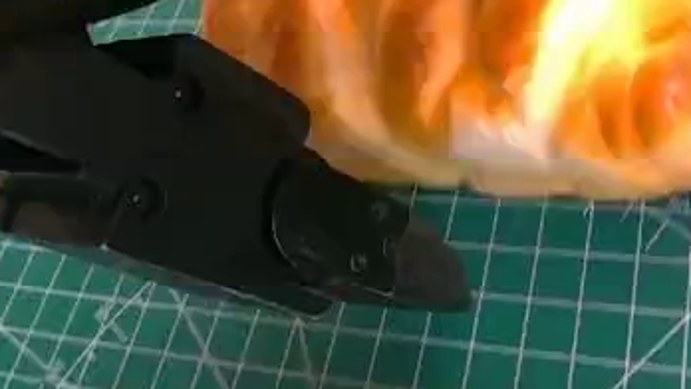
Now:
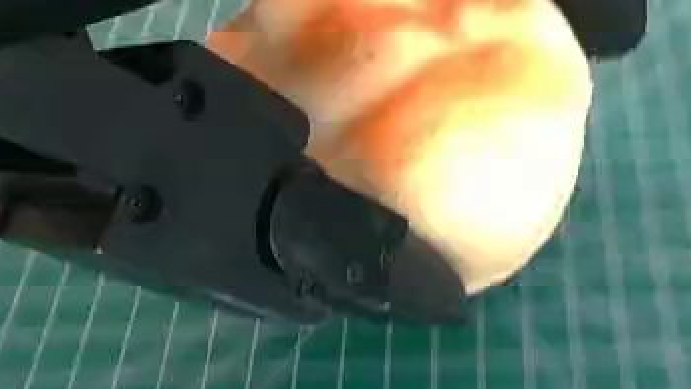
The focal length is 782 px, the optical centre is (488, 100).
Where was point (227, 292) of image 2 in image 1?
on the gripper
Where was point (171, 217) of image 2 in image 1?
on the gripper
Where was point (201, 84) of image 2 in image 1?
on the gripper
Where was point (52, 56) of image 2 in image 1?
on the gripper
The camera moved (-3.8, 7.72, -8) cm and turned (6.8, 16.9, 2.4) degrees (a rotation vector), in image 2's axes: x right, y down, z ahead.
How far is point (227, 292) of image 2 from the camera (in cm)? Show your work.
Same point in image 1: it moves with the camera, so can't triangulate
Depth ~ 8.4 cm
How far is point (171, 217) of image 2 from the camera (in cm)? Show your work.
Same point in image 1: it moves with the camera, so can't triangulate
Depth ~ 7.9 cm
